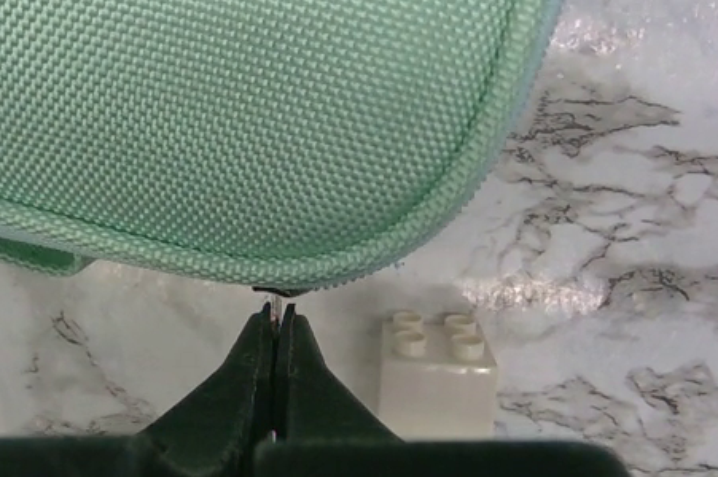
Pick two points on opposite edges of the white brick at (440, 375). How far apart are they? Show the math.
True size ~ 3.1 cm
Endpoints: (381, 374), (496, 377)
Size in the image = sqrt((496 - 381)**2 + (377 - 374)**2) = 115 px
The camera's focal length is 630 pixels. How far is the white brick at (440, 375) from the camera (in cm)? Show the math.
Depth = focal length * true size / size in the image = 630 * 3.1 / 115 = 17.0 cm
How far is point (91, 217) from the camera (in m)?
0.10
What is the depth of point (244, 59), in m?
0.09
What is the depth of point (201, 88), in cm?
9.4
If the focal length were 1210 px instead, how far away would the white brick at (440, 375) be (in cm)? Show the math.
Depth = focal length * true size / size in the image = 1210 * 3.1 / 115 = 32.6 cm
